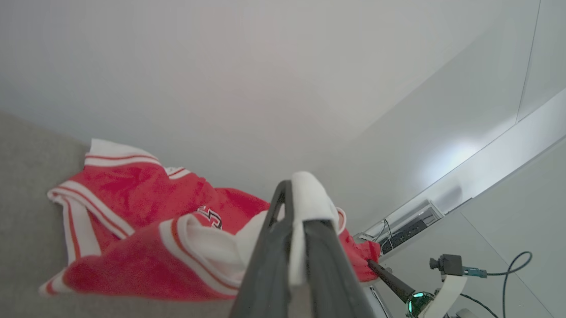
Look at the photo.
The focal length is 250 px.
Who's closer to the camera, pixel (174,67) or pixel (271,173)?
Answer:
pixel (174,67)
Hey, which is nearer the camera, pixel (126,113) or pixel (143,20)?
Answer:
pixel (143,20)
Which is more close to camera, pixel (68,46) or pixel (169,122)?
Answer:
pixel (68,46)
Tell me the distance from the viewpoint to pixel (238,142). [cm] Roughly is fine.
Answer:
59 centimeters
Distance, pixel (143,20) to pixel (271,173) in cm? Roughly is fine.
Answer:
46 centimeters
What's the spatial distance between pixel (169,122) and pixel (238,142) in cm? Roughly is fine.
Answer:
16 centimeters
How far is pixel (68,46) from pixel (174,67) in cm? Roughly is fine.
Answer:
14 centimeters
